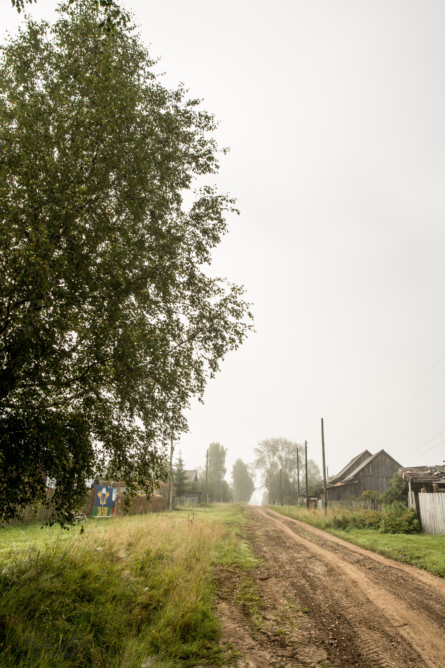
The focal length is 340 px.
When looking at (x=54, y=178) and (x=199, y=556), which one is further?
(x=199, y=556)

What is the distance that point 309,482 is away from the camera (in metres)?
67.2

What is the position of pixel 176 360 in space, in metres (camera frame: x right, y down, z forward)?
(-1.04, 0.60, 7.56)

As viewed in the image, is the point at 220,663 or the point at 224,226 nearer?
the point at 220,663

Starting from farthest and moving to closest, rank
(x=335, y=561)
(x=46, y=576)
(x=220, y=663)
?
1. (x=335, y=561)
2. (x=46, y=576)
3. (x=220, y=663)

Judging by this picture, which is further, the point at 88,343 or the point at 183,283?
the point at 183,283

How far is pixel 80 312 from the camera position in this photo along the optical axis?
5.57 metres

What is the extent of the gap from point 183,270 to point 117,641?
7114 millimetres

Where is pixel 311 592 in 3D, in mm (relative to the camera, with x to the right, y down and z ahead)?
(1960, 5668, 7398)

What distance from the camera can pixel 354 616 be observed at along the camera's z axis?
5.97m

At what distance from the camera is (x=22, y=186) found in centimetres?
558

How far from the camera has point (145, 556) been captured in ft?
27.4

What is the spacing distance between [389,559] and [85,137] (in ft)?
47.4

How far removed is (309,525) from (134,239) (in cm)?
2289

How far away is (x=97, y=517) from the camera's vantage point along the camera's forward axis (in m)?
20.0

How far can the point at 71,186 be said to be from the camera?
578cm

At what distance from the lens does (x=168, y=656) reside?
461 centimetres

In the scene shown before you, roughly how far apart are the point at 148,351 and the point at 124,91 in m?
5.60

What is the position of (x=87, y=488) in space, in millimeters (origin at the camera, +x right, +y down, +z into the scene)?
(-2295, 2625, 5723)

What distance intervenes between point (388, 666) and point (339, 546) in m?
10.7

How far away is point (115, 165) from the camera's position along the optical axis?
6.70 m

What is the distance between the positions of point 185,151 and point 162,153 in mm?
1488

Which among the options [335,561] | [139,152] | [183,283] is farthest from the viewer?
[335,561]
